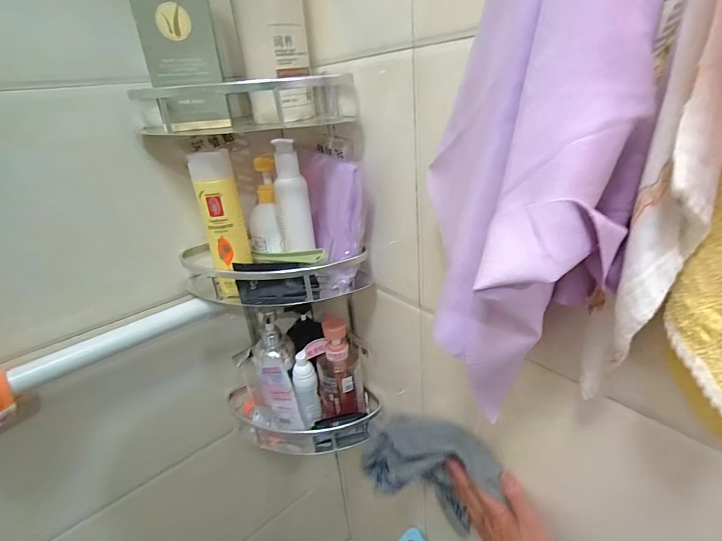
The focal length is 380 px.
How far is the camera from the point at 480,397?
32.8cm

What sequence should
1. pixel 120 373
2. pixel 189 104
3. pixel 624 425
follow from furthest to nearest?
pixel 120 373
pixel 189 104
pixel 624 425

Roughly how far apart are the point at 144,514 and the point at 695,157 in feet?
2.872

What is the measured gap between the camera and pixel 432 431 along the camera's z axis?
532mm

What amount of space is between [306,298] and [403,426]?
25.2 centimetres

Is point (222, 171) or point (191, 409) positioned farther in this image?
point (191, 409)

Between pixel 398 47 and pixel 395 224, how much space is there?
0.196 metres

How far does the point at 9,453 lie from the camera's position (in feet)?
1.691

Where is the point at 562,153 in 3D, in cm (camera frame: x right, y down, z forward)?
(10.8, -6.3, 20.3)

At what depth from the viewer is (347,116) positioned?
0.477m

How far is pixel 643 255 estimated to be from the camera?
207 mm

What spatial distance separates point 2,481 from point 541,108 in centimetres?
75.7

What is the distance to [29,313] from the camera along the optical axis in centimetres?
47.5

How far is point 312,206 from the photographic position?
0.542m

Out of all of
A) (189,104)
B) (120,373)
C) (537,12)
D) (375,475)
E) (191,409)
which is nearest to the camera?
(537,12)

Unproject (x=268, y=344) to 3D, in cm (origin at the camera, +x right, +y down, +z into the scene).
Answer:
(-15.4, 12.4, 62.7)

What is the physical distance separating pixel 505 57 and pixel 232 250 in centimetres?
39.3

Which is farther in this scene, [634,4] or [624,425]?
[624,425]

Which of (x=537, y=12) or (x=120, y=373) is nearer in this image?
(x=537, y=12)

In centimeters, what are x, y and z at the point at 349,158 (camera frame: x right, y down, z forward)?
(-1.6, -14.9, 50.2)

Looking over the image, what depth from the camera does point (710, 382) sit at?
20.5 cm

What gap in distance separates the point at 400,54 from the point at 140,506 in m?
0.807

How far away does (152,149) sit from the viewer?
50.2cm
